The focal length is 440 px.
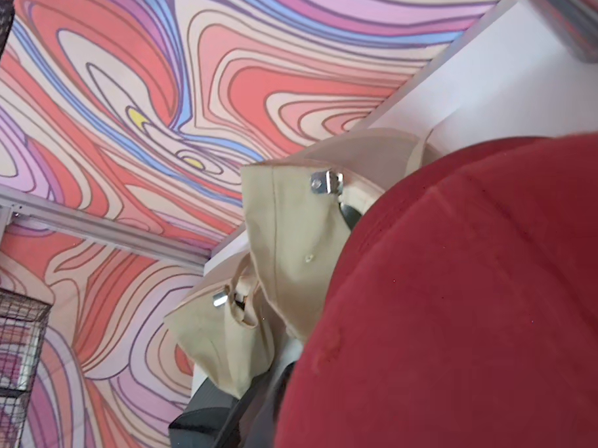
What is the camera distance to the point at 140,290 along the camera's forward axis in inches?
34.23

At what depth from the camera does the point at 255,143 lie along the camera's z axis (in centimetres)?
67.3

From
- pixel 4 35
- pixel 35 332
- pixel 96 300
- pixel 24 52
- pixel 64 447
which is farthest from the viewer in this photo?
pixel 96 300

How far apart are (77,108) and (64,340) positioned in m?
0.380

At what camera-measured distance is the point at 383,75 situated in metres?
0.557

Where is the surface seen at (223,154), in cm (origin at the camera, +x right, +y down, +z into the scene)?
(-11.6, -9.5, 69.5)

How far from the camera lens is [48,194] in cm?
80.6

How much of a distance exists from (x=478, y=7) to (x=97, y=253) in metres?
0.731

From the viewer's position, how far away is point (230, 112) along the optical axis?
62.3 centimetres

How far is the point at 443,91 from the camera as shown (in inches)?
18.94

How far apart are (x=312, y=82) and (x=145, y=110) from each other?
235 mm

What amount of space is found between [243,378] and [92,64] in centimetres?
40.3

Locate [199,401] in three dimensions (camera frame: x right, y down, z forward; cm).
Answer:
(-14.7, 24.6, 63.0)

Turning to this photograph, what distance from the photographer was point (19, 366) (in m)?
0.668

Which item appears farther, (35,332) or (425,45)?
(35,332)

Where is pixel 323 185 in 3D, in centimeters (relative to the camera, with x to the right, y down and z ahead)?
(2.3, -3.1, 41.1)

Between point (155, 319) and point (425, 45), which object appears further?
point (155, 319)

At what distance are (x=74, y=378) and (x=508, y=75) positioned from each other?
772 millimetres

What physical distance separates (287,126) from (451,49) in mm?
232

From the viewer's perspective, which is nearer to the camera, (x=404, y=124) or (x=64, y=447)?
(x=404, y=124)

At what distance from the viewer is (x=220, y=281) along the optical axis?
645 mm

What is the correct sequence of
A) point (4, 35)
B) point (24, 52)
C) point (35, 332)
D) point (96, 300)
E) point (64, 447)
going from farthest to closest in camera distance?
point (96, 300) → point (64, 447) → point (35, 332) → point (24, 52) → point (4, 35)

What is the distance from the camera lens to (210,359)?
0.632 metres
